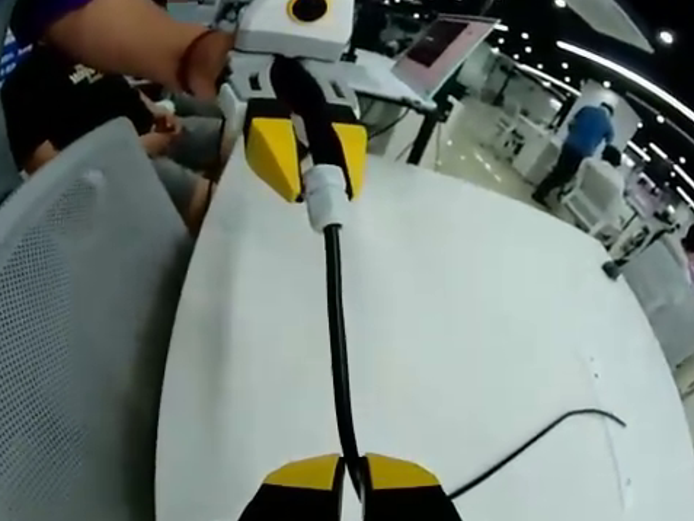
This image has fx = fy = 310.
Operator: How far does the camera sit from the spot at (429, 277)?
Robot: 40.0 centimetres
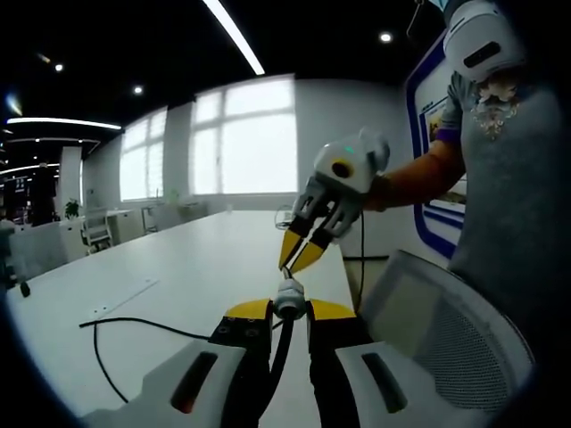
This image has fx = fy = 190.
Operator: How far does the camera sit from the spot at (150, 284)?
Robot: 44.7 centimetres
